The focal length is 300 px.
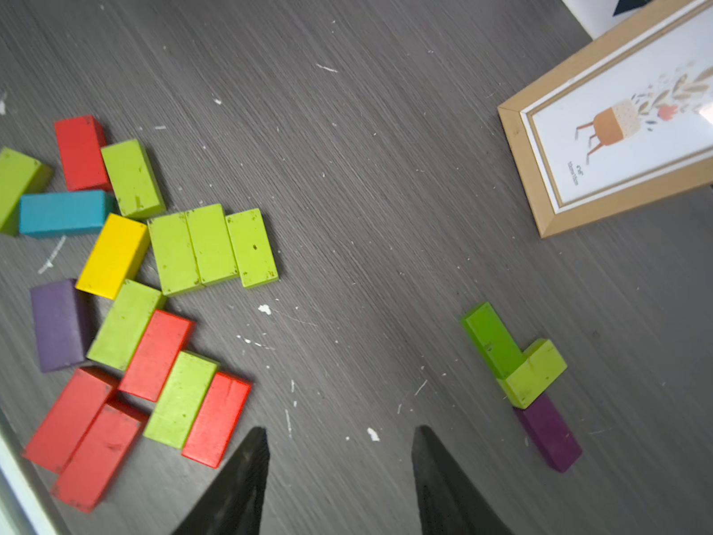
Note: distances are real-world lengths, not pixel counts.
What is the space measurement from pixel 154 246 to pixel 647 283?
469 mm

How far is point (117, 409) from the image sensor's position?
21.1 cm

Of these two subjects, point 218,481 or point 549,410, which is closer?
point 218,481

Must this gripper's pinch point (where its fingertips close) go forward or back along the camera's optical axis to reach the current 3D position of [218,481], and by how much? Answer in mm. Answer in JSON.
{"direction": "back", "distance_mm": 26}

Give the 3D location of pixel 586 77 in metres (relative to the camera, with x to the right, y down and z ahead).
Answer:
(0.203, -0.156, 0.272)

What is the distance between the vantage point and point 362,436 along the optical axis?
0.807 ft

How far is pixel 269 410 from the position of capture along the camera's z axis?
0.783 ft

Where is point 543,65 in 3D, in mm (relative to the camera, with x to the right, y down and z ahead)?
(220, -221, 360)

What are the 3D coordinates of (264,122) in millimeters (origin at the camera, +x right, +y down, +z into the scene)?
(-90, -130, 288)

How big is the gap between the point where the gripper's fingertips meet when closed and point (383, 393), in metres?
0.170

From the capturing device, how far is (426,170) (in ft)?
1.001

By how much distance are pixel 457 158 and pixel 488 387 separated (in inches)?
8.27

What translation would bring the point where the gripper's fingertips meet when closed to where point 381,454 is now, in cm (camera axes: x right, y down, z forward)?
(2.3, 9.2, 15.1)

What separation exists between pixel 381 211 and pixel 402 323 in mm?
100

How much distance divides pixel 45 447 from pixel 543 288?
0.422 meters

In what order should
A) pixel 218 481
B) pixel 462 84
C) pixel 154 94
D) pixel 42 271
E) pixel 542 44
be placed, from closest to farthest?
pixel 218 481
pixel 42 271
pixel 154 94
pixel 462 84
pixel 542 44

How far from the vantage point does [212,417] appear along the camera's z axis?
8.60 inches

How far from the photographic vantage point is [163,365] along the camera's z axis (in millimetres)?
220

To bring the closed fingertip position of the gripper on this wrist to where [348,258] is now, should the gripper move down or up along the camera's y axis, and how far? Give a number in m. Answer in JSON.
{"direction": "up", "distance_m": 0.059}

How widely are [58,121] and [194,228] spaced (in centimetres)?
16.1

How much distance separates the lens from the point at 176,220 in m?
0.240

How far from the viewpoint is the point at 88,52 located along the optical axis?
0.902 feet

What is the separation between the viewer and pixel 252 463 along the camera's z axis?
7.6cm

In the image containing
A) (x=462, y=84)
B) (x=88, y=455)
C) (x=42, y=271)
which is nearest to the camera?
(x=88, y=455)

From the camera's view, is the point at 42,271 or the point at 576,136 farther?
the point at 576,136

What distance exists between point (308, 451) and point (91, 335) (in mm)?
190

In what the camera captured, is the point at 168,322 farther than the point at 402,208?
No
